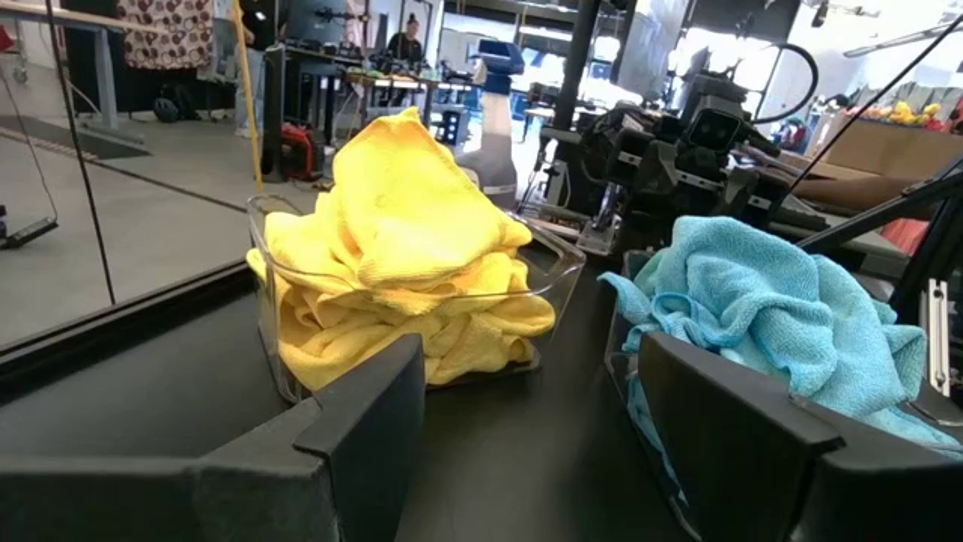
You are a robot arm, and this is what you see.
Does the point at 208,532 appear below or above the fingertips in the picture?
Below.
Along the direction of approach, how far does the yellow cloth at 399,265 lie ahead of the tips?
About 7.2 in.
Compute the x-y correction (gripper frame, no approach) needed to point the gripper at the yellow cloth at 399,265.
Left: 2.5 in, then down: 1.6 in.
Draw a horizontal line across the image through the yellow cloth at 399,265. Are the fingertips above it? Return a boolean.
False.
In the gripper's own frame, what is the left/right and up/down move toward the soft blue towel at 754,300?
Right: 5.8 in, then down: 2.2 in.
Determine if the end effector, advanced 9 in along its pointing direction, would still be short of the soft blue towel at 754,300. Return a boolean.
False
